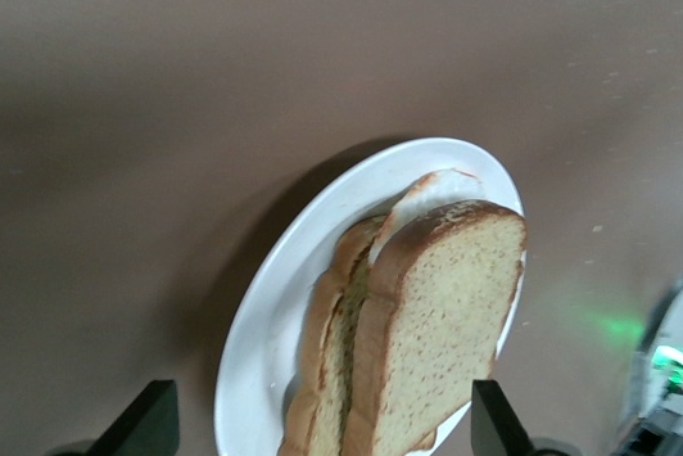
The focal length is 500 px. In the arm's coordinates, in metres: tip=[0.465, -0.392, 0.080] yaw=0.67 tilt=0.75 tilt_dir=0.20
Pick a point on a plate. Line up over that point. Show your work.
Plate: at (263, 364)
Where the gripper would land: (240, 310)
Offset right in the picture ≈ 0.011 m
Offset up in the picture ≈ -0.041 m
Picture right, in the arm's axes = (cos(yaw), sin(yaw)) = (cos(0.67), sin(0.67)) = (0.784, 0.621)
Picture up, in the arm's axes = (-sin(yaw), cos(yaw)) = (-0.621, 0.784)
Move = offset right · picture right + offset up · picture up = 0.011 · (0.784, 0.621) + (-0.041) · (-0.621, 0.784) = (0.034, -0.025) m
Target = tip + move = (0.465, -0.392) + (0.034, -0.025) = (0.499, -0.417) m
Length of the move = √(0.034² + (-0.025)²) = 0.042 m
Lined up already (within 0.02 m)? 0.042 ≥ 0.02, so no
